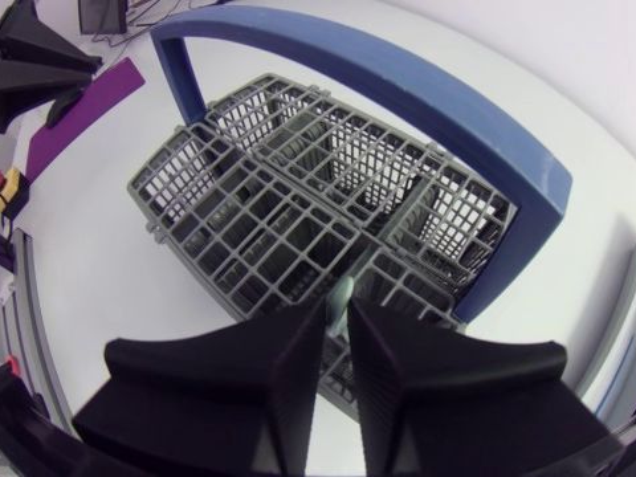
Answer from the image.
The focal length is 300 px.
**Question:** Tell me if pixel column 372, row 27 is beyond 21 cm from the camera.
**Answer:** Yes

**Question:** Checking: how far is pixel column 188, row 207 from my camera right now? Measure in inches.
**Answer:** Around 6 in

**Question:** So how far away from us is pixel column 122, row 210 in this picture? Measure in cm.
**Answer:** Around 33 cm

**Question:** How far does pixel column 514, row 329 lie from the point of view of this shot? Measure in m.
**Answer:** Around 0.22 m

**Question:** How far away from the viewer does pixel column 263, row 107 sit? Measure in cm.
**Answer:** Around 20 cm

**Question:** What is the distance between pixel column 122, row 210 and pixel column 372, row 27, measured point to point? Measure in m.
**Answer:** Around 0.54 m

